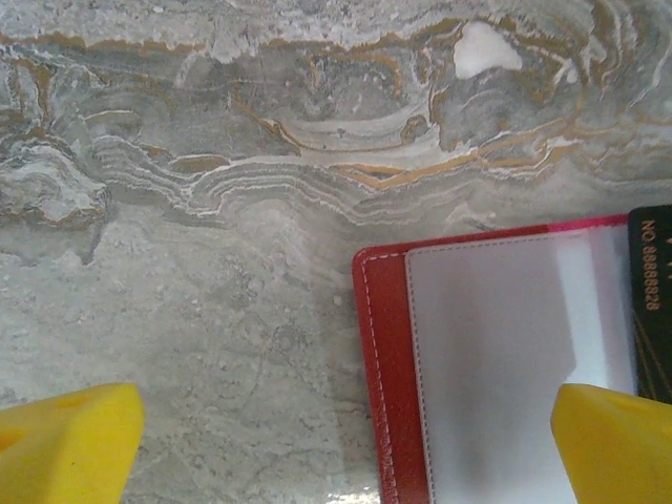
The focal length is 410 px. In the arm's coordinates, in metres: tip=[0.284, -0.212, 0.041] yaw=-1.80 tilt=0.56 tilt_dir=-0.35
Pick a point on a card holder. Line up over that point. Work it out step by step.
Card holder: at (383, 347)
Spot straight below the gripper: (340, 384)
Error right in the picture ≈ 0.012 m
Error up in the picture ≈ 0.011 m
Picture right, in the arm's axes = (cos(yaw), sin(yaw)) = (cos(-1.80), sin(-1.80)) = (-0.227, -0.974)
Picture up, in the arm's axes = (-sin(yaw), cos(yaw)) = (0.974, -0.227)
Move = error right × picture right + error up × picture up = 0.012 × (-0.227, -0.974) + 0.011 × (0.974, -0.227) = (0.008, -0.014) m
New position = tip + move = (0.284, -0.212) + (0.008, -0.014) = (0.292, -0.226) m
Length of the move = √(0.008² + (-0.014)²) = 0.016 m
Lined up already (within 0.02 m)? 0.016 < 0.02, so yes
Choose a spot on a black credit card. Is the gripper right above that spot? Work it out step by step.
Black credit card: at (653, 305)
Spot straight below the gripper: (340, 384)
Error right in the picture ≈ 0.087 m
Error up in the picture ≈ 0.022 m
Picture right, in the arm's axes = (cos(yaw), sin(yaw)) = (cos(-1.80), sin(-1.80)) = (-0.227, -0.974)
Picture up, in the arm's axes = (-sin(yaw), cos(yaw)) = (0.974, -0.227)
Move = error right × picture right + error up × picture up = 0.087 × (-0.227, -0.974) + 0.022 × (0.974, -0.227) = (0.002, -0.090) m
New position = tip + move = (0.284, -0.212) + (0.002, -0.090) = (0.286, -0.302) m
Length of the move = √(0.002² + (-0.090)²) = 0.090 m
Lined up (within 0.02 m)? 0.090 ≥ 0.02, so no
